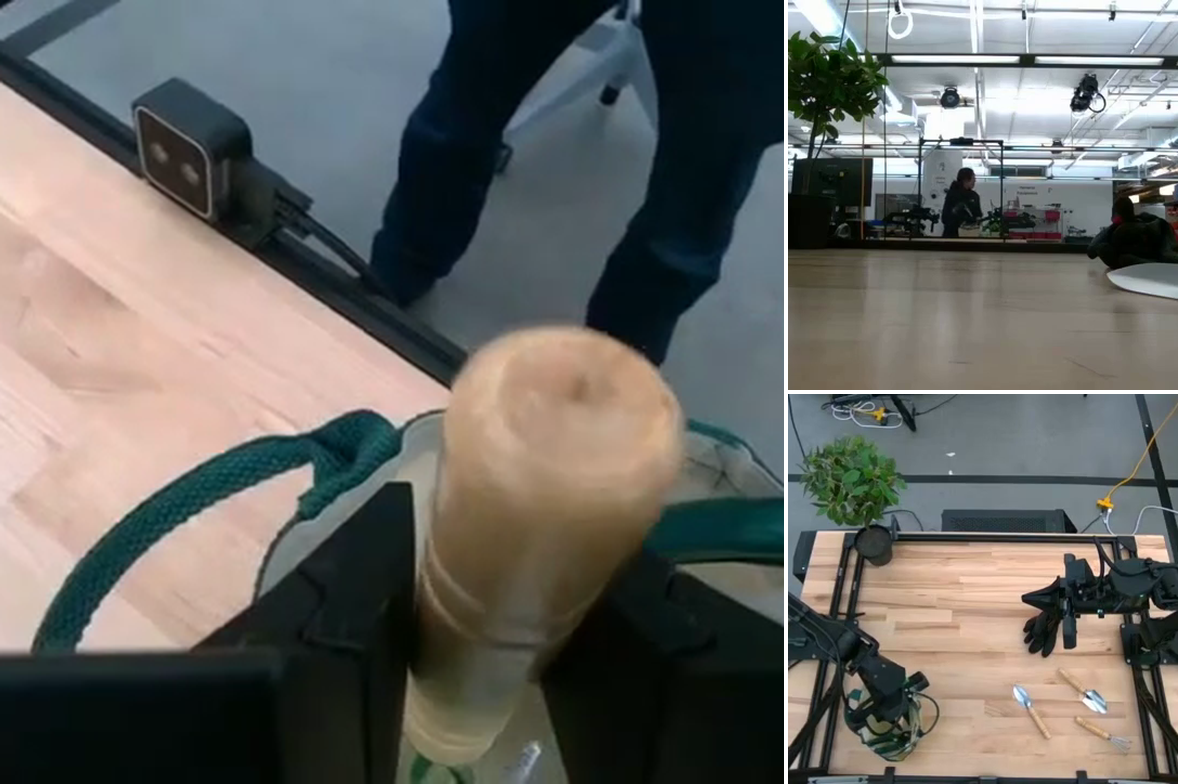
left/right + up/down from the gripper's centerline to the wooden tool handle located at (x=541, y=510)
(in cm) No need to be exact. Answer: 0 cm right / 3 cm up
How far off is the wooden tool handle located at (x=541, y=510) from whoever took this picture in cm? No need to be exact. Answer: 6 cm
